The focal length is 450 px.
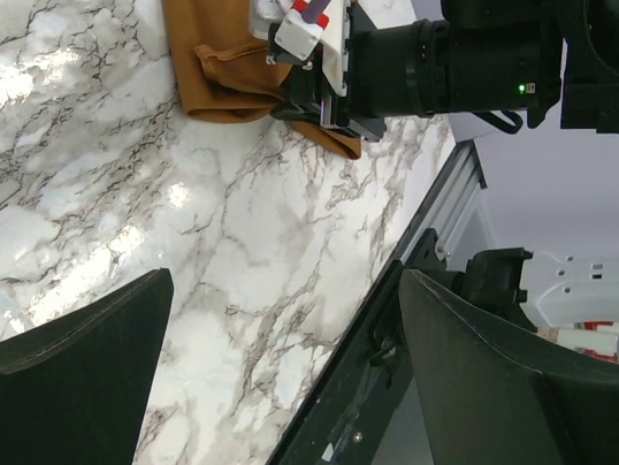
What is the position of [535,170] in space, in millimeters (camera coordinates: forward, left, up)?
(714, -359, 98)

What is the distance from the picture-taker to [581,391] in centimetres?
5.5

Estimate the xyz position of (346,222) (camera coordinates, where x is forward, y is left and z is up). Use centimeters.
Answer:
(47.1, -3.9, 1.0)

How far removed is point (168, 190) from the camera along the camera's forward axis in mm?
308

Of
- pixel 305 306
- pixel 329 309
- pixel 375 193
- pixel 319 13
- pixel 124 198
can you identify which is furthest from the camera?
pixel 375 193

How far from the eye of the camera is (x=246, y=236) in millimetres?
362

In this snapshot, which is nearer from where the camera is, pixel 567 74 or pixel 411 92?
pixel 567 74

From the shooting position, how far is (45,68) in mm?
248

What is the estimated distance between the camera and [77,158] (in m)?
0.261

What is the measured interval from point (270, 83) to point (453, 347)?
278mm

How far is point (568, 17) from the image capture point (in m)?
0.212

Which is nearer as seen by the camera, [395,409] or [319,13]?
[319,13]

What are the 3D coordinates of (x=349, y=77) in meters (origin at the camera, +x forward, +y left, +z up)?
(0.273, -0.024, 0.094)

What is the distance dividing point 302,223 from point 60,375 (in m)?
0.336

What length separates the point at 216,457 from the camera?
334 mm

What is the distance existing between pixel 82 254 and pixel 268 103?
17.0 cm

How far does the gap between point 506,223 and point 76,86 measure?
2.375ft

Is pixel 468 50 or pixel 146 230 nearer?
pixel 468 50

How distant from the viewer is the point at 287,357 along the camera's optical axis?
0.395 meters

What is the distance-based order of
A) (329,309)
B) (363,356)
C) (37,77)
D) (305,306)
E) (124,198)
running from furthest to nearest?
(363,356)
(329,309)
(305,306)
(124,198)
(37,77)

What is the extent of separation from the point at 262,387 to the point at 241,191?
16.1 cm

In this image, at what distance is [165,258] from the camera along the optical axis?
12.01 inches

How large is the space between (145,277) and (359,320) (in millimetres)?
372
